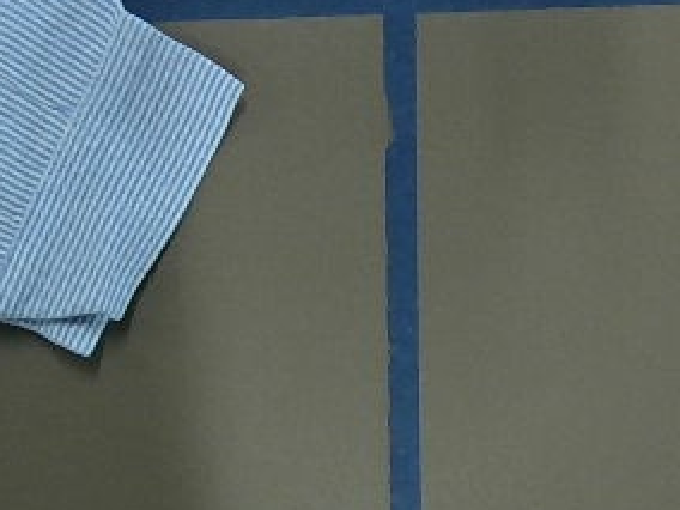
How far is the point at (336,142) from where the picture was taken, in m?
About 0.350 m
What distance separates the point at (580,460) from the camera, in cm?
About 35.5 cm
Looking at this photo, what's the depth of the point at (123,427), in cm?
About 35.2 cm
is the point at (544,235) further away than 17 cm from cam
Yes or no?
Yes
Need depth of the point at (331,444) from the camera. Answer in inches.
About 13.9 in
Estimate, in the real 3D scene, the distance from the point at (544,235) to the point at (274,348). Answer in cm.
About 9.2 cm
